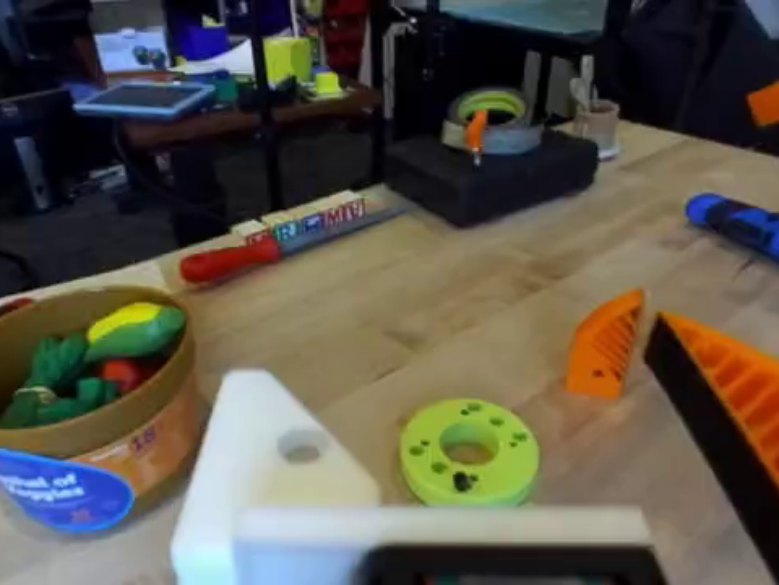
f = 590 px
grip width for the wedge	1.7 inches.
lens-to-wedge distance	16.7 inches.
